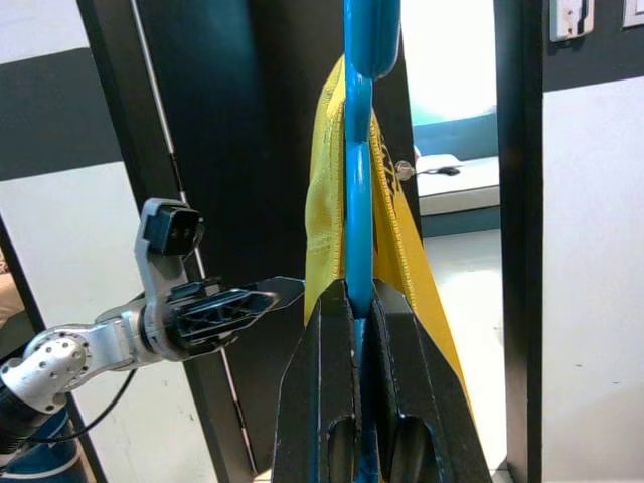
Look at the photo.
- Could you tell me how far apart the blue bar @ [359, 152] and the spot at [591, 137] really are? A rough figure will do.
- 85 centimetres
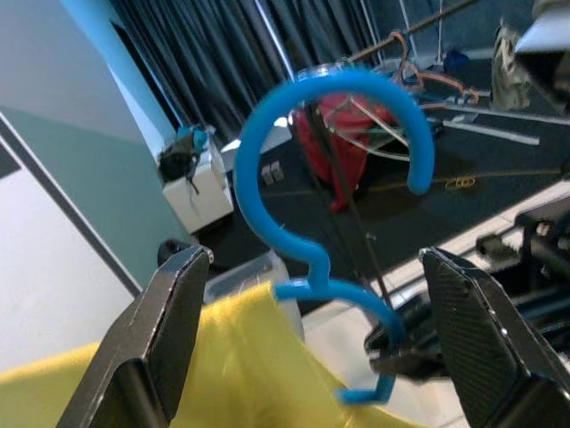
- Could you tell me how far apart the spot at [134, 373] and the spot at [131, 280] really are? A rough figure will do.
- 120 centimetres
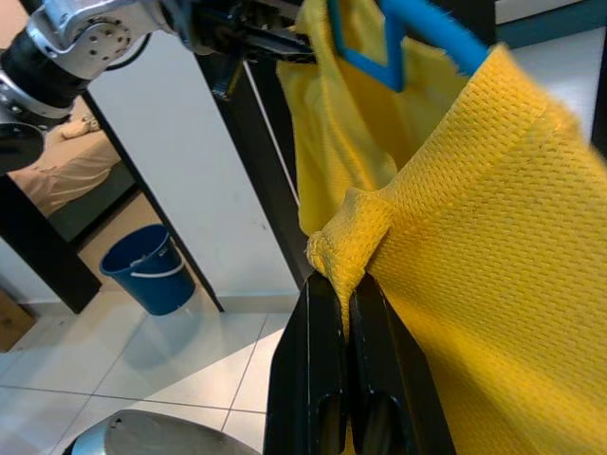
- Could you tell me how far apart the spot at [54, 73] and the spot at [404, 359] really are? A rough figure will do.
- 37 centimetres
